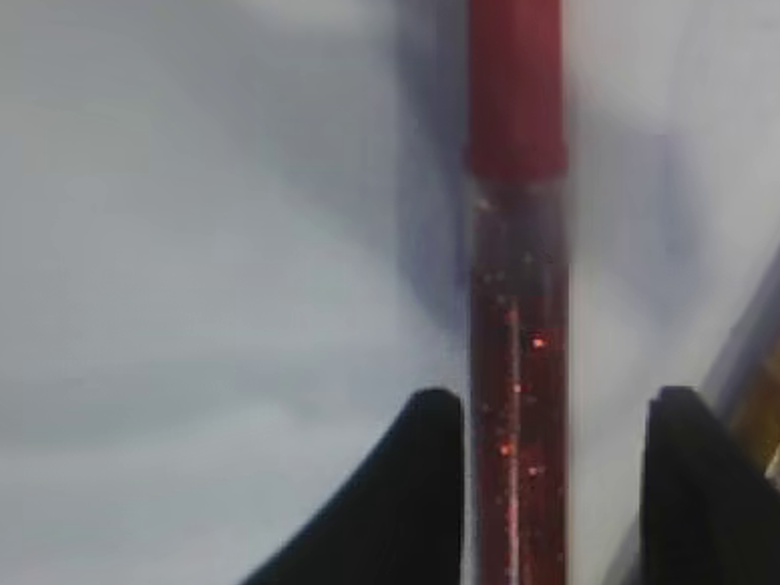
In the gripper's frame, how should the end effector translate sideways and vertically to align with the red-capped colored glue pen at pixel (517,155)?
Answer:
0.2 inches left; 1.4 inches up
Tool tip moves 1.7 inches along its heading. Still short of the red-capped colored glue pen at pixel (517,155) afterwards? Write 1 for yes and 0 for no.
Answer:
0
